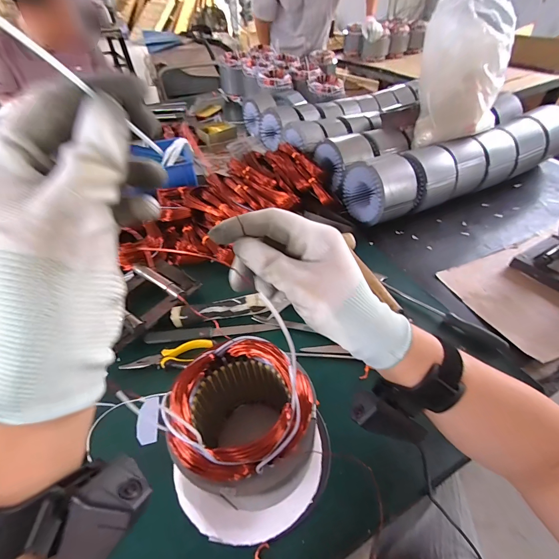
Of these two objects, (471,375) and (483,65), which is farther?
(483,65)

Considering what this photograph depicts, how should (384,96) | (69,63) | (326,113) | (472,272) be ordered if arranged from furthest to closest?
(69,63) > (384,96) > (326,113) > (472,272)

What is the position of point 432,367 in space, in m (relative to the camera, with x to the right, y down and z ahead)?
(0.122, 0.070, 0.235)

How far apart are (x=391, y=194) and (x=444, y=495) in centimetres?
61.0

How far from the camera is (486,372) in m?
0.249

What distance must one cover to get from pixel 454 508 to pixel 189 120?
1583mm

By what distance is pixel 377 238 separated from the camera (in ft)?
2.497

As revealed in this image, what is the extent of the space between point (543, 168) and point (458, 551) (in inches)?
46.95

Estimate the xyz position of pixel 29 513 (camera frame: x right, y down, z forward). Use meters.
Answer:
(-0.123, 0.116, 0.147)

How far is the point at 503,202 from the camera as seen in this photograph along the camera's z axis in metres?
0.897

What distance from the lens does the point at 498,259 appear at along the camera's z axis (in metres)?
0.695

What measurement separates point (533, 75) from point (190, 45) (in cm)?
189.5

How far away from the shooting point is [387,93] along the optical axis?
4.001ft

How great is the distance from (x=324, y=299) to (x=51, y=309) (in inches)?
6.05

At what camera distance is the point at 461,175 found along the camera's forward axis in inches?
35.01

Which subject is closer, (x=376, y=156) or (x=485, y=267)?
(x=485, y=267)

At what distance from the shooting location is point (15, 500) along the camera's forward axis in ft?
0.465

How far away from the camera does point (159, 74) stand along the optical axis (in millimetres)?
1843

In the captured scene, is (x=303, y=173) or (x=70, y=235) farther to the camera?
(x=303, y=173)

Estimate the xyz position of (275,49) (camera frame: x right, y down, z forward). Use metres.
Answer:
(-0.021, -1.171, 1.577)

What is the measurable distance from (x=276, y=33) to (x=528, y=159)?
68.69 inches

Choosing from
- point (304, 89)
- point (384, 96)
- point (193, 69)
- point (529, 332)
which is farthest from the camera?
point (193, 69)

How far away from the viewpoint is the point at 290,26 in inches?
75.93
